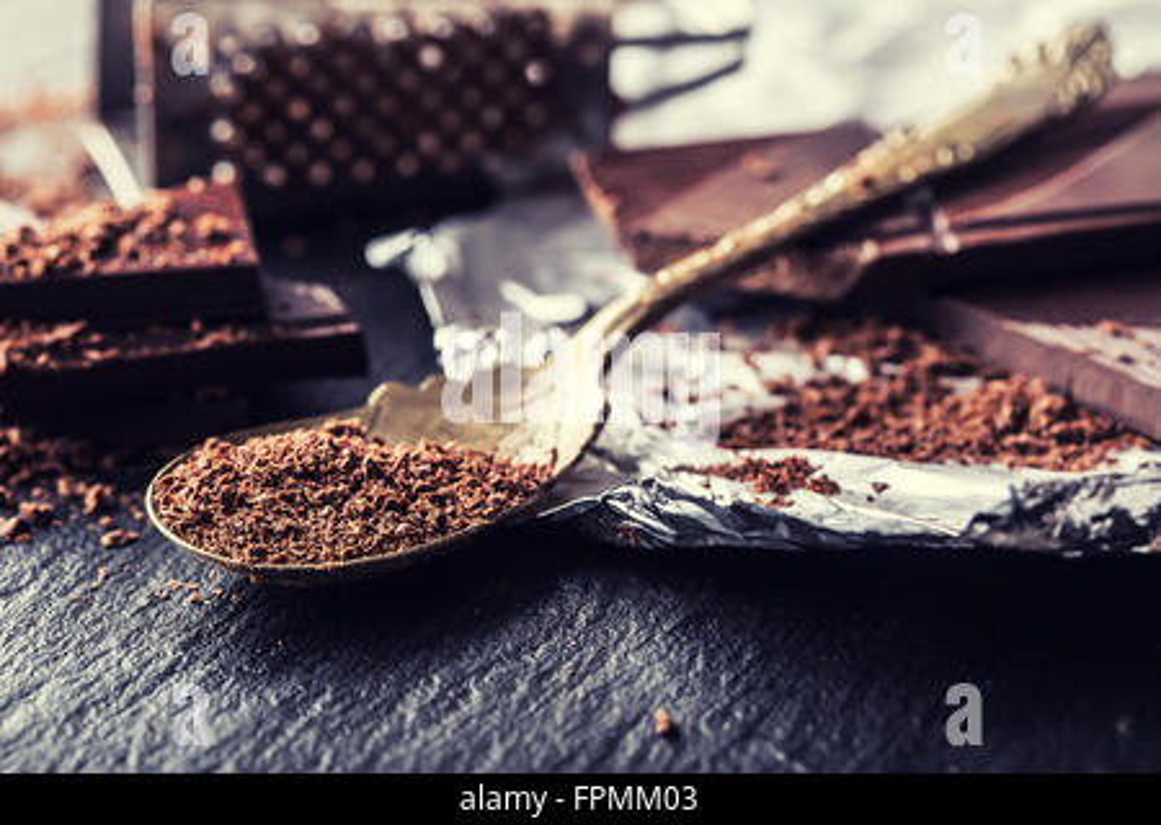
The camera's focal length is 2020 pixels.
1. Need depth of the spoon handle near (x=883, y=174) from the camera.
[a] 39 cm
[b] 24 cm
b
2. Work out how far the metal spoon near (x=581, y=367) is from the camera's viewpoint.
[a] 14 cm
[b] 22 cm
b
